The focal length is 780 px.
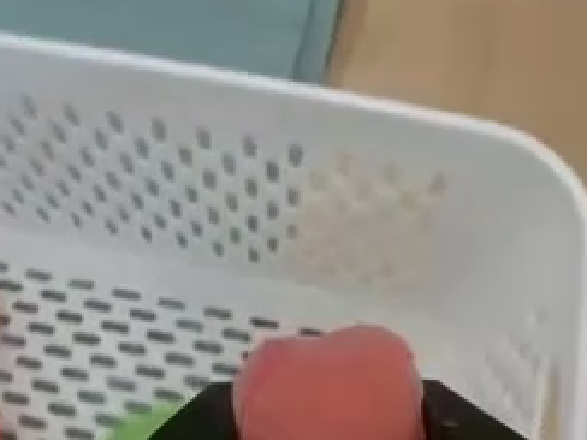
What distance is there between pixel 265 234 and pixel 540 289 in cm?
7.7

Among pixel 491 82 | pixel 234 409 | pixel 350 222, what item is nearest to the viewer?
pixel 234 409

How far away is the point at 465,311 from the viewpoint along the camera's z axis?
0.706 feet

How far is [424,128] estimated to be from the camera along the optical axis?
6.64 inches

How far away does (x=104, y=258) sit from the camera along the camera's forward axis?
9.38 inches

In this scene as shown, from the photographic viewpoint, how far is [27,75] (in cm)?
17.9

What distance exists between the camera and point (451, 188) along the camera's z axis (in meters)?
0.182

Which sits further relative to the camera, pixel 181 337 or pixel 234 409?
pixel 181 337

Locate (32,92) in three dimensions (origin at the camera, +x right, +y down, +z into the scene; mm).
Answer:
(-62, -30, 184)

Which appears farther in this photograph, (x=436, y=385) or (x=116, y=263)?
(x=116, y=263)

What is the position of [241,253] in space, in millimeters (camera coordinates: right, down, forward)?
(-15, 10, 226)

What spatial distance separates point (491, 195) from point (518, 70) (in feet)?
0.373

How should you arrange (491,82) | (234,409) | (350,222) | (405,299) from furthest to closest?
(491,82), (405,299), (350,222), (234,409)

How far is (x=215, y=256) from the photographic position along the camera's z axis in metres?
0.231

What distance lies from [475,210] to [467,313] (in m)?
0.041

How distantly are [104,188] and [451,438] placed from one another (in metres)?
0.151

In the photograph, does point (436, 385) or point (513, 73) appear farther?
point (513, 73)

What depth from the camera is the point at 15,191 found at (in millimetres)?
224

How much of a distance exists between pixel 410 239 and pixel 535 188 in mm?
43

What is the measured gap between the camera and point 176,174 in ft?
0.658

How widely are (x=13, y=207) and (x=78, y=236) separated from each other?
21mm

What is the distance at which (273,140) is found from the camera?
181mm

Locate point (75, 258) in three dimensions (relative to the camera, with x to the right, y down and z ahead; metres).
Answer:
(-0.068, 0.012, 0.238)
